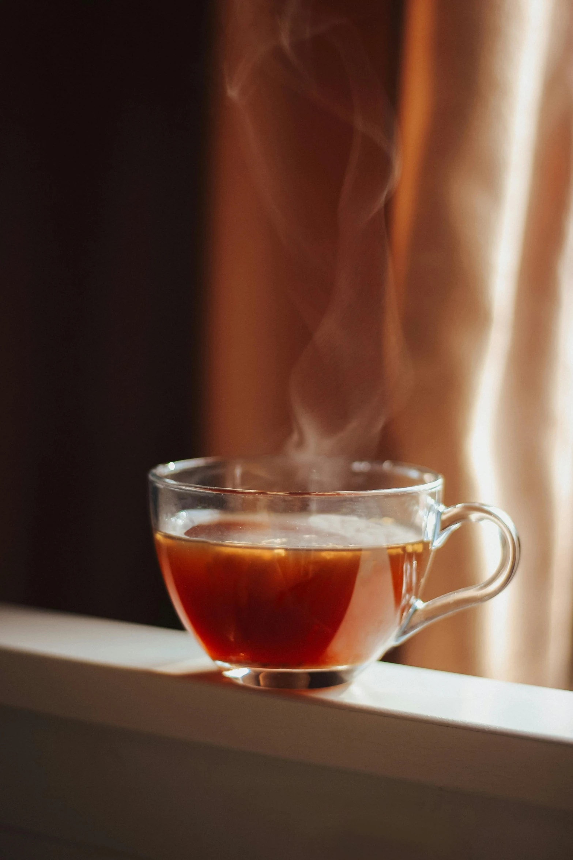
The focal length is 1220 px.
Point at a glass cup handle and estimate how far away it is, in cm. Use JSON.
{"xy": [471, 593], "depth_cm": 39.4}
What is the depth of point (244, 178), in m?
0.506
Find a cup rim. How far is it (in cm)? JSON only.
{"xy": [359, 464], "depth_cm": 43.6}
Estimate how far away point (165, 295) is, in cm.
53.4
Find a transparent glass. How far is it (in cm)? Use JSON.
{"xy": [306, 560], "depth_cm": 36.4}
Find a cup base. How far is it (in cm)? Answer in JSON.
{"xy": [291, 676], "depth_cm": 39.1}
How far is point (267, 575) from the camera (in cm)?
36.6
